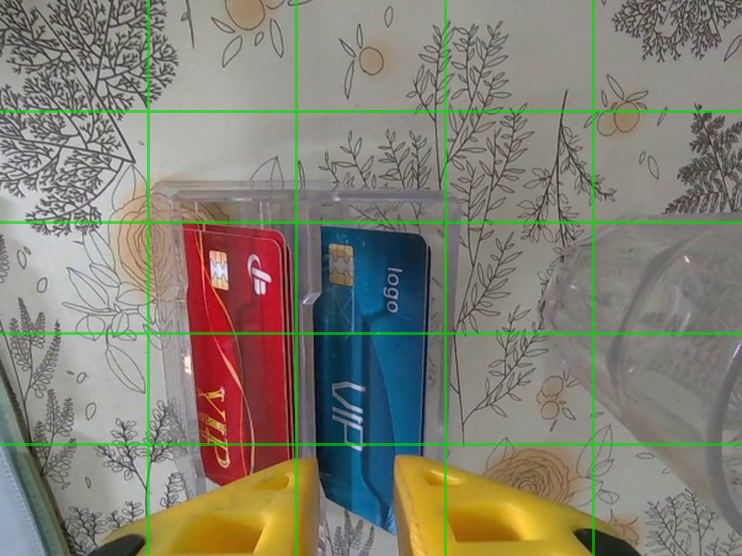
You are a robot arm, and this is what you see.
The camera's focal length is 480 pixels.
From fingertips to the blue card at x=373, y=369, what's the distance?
3.9 centimeters, roughly.

